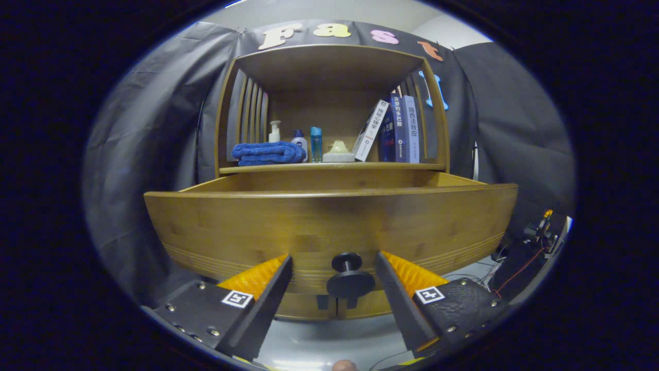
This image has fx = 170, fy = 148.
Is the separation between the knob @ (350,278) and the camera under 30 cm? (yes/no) yes
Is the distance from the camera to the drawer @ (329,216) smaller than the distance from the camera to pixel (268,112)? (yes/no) yes
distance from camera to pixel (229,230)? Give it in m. roughly 0.137 m
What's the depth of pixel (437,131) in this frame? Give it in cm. roughly 33.6 cm
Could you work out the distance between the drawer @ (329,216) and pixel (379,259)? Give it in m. roughly 0.062 m
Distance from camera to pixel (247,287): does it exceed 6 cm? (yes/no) yes
